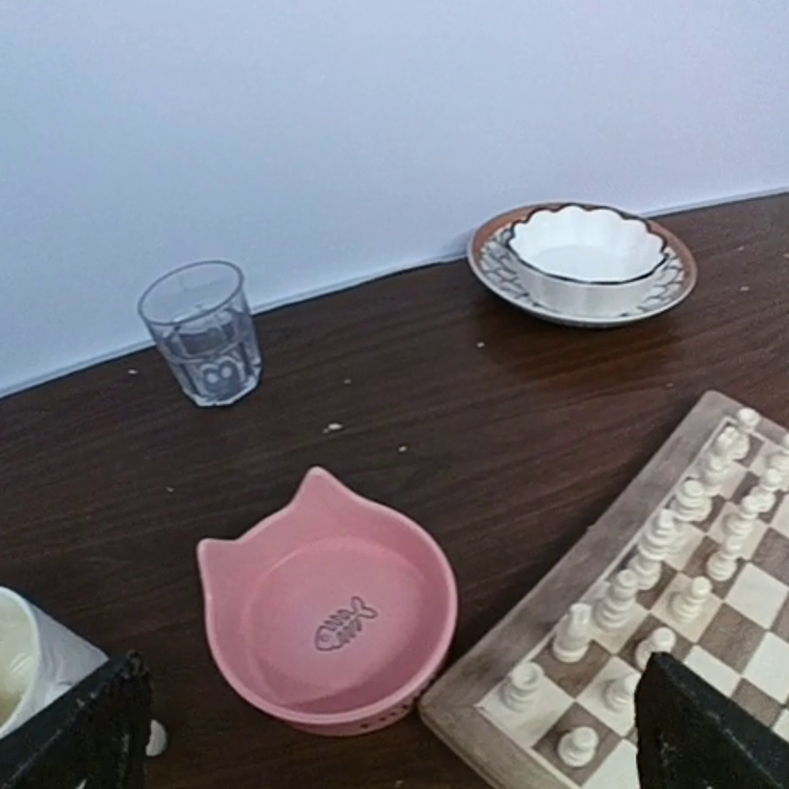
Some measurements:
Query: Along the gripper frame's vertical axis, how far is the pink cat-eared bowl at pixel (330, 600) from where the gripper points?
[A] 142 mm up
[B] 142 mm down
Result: [B]
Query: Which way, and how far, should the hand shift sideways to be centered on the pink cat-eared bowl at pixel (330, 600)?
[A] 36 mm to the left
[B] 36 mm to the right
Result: [A]
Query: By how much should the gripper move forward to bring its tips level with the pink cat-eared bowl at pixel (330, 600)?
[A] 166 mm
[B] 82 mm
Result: [A]
